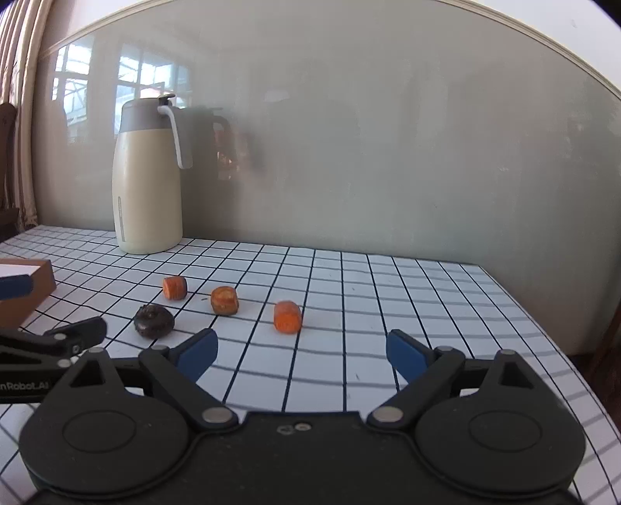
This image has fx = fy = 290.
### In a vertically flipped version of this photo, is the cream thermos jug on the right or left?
left

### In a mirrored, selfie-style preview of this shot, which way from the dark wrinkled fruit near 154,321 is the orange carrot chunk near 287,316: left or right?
left

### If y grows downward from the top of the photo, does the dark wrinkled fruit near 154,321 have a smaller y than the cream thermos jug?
no

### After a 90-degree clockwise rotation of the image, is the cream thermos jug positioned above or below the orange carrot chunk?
above

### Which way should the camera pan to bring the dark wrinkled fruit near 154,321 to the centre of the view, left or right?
left

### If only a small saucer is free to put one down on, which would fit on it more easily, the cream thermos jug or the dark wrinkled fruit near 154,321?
the dark wrinkled fruit

